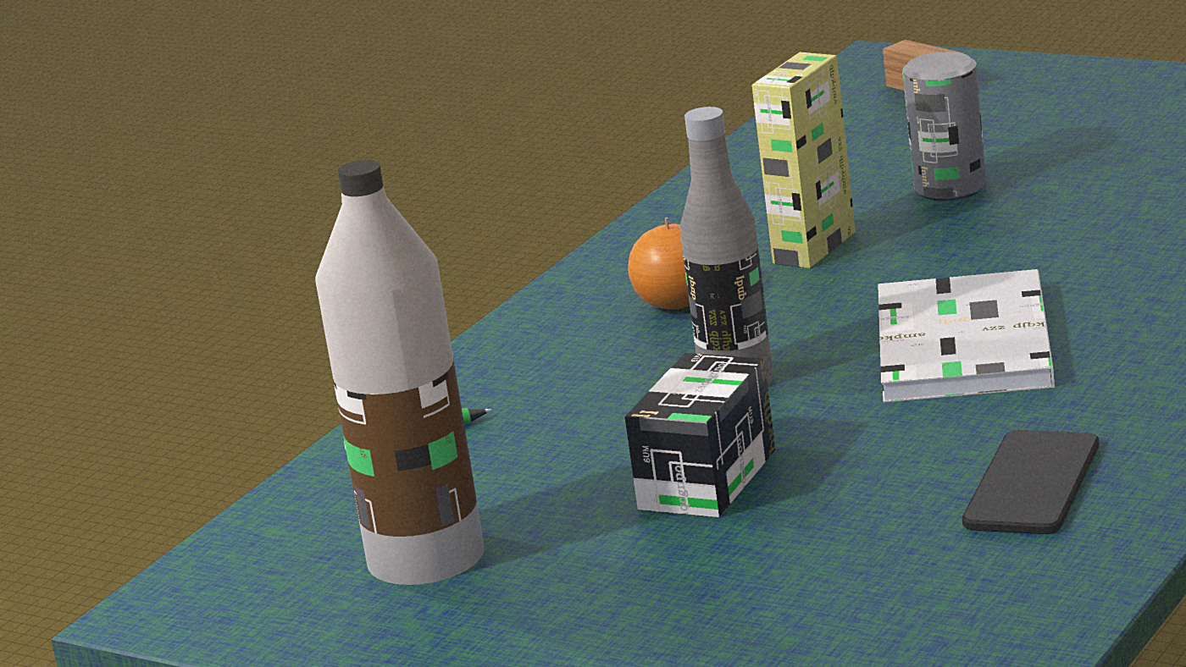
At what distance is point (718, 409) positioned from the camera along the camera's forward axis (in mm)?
2310

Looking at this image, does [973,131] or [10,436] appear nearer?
[973,131]

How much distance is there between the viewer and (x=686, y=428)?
230.1 centimetres

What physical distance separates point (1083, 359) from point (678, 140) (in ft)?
8.210

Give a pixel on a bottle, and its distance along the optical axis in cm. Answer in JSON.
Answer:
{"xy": [721, 250], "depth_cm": 246.2}

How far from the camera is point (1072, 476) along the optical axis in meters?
2.292

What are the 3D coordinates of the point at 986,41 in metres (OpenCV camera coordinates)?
(0.653, -0.485, 5.195)

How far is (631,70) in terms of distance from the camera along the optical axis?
529.4 cm

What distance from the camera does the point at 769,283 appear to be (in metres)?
2.713

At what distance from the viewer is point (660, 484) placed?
2.333 metres

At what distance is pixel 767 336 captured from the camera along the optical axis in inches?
99.12

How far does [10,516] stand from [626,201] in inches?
45.78

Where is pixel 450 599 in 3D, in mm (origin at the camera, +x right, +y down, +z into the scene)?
(-103, 192, 2261)

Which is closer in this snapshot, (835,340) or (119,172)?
(835,340)

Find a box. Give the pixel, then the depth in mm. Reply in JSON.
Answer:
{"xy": [701, 434], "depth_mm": 2298}

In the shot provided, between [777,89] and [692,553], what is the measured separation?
545 mm

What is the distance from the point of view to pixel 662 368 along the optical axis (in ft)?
8.463

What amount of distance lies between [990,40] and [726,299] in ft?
9.224
